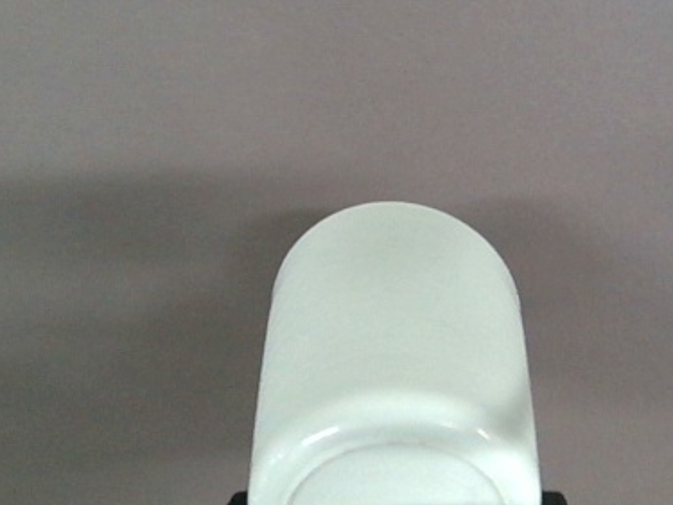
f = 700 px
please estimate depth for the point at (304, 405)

~0.126 m

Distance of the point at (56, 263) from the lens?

~0.278 m

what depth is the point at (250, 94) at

~0.250 m

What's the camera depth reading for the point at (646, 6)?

~0.231 m

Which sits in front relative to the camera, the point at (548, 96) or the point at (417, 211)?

the point at (417, 211)

